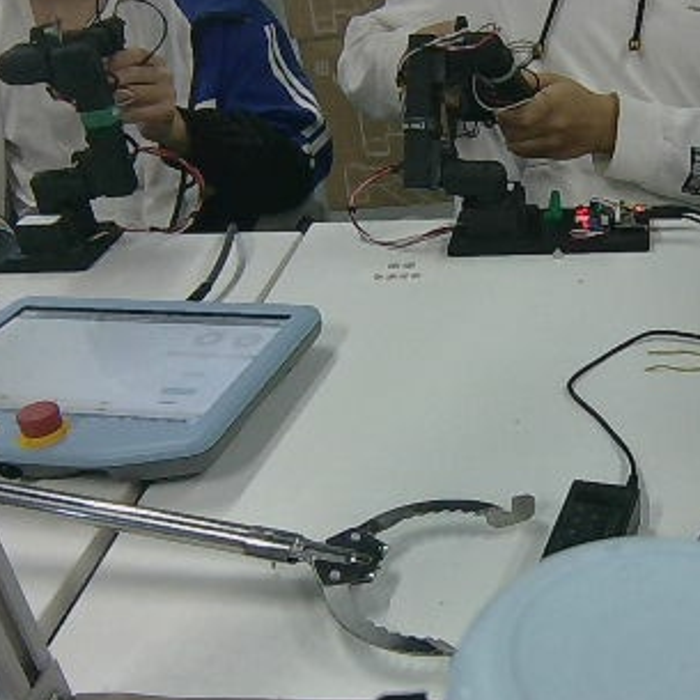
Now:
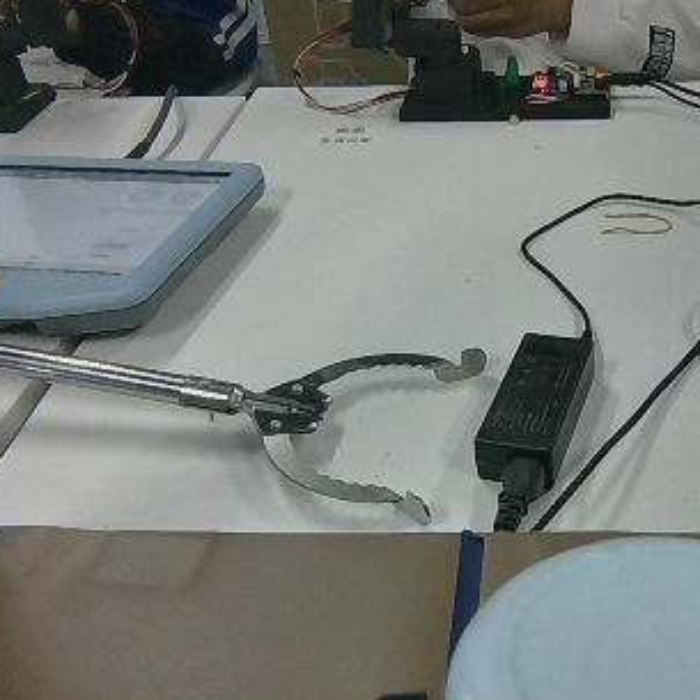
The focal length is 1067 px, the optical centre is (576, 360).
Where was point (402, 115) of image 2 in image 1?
[451, 250]
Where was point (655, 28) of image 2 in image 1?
[695, 149]
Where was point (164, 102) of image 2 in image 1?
[225, 239]
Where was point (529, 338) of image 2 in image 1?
[577, 485]
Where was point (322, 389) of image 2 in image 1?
[379, 537]
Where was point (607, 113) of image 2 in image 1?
[647, 246]
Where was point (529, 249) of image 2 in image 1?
[574, 387]
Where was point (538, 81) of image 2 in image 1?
[580, 216]
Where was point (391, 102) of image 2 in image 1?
[440, 237]
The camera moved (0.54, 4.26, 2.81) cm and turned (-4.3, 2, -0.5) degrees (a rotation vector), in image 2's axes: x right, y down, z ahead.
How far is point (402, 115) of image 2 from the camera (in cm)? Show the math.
Same point in image 1: (451, 250)
Lens distortion: small
Without the rotation = (451, 250) rotated by (4.3, -2, 0.5) degrees = (413, 166)
Shift in y = 166 - 115 = 51 px
Pixels from centre = 166 - 360 = -194 px
Depth = (focal length * move down - pixels from centre * move ahead) / shift = (1067 * 4.26 - (-194) * 2.81) / 51 = (4545.42 - (-545.14)) / 51 = 5090.56 / 51 = 99.8 cm
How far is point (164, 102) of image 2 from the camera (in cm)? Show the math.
Same point in image 1: (225, 239)
Lens distortion: small
Without the rotation = (225, 239) rotated by (4.3, -2, 0.5) degrees = (180, 152)
Shift in y = 152 - 102 = 50 px
Pixels from centre = 152 - 360 = -208 px
Depth = (focal length * move down - pixels from centre * move ahead) / shift = (1067 * 4.26 - (-208) * 2.81) / 50 = (4545.42 - (-584.48)) / 50 = 5129.9 / 50 = 102.6 cm
